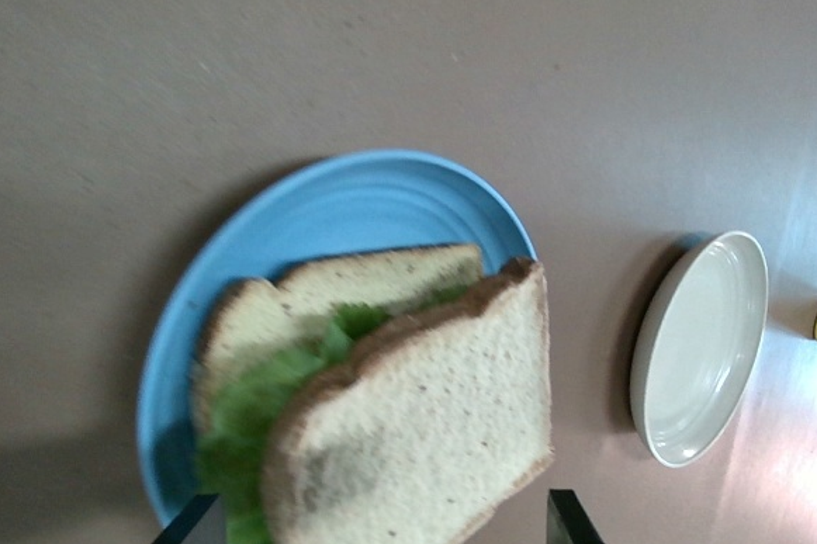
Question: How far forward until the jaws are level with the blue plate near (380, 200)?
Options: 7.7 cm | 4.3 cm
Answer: 7.7 cm

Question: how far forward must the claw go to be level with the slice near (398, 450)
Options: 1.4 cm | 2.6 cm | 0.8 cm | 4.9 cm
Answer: 4.9 cm

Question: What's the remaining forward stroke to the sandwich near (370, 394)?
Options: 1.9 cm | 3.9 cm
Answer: 3.9 cm

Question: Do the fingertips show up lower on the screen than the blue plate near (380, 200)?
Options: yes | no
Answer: yes

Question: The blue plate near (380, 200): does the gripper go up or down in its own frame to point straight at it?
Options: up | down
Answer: up

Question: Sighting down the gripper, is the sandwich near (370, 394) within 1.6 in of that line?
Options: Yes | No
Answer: Yes

